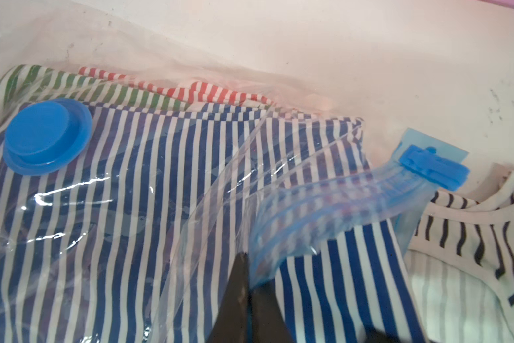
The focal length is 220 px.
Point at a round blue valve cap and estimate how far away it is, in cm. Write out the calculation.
Pixel: (49, 131)
Opposite edges: (39, 102), (55, 170)
Span in pixels = sqrt((55 - 39)^2 + (170 - 102)^2) = 70 px
True span ≈ 4.5 cm
Distance from the camera = focal length * true span / span in pixels = 220 * 4.5 / 70 = 14.1 cm
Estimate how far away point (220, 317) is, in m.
0.063
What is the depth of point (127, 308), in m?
0.150
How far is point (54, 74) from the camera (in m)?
0.199
